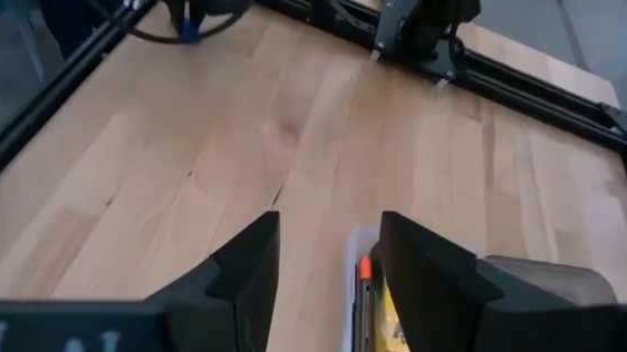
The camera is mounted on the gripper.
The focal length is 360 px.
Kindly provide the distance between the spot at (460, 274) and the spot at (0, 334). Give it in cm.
6.9 centimeters

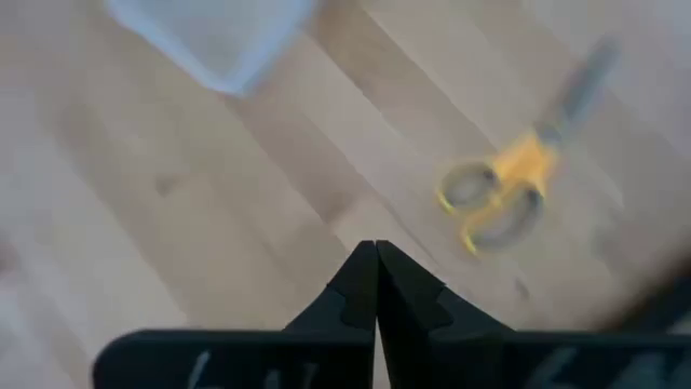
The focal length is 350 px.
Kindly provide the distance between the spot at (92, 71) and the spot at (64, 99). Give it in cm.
4.0 centimeters

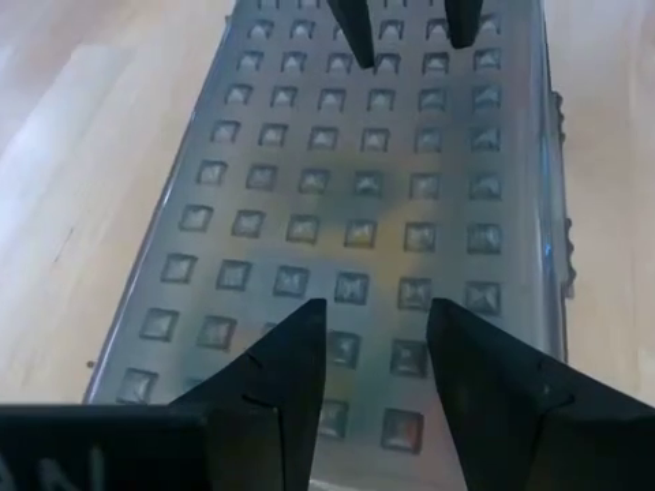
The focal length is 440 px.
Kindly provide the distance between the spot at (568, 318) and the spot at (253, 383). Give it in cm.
13.2 centimeters

